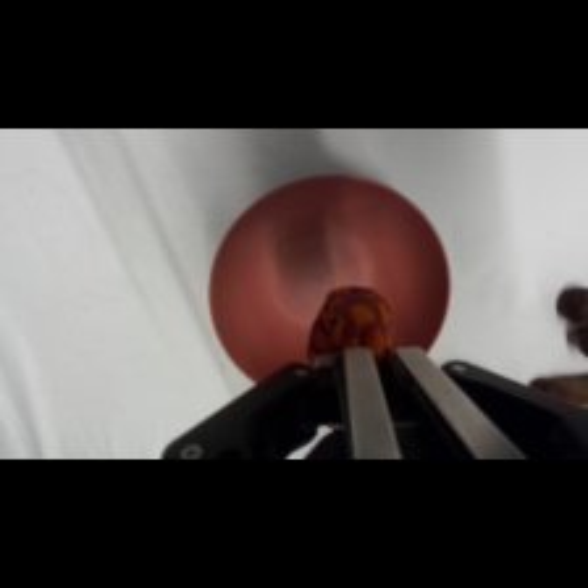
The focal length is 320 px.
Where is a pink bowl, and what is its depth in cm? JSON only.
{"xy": [276, 266], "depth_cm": 28.1}
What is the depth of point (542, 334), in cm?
30.5
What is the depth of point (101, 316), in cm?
29.5
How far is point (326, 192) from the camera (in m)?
0.228
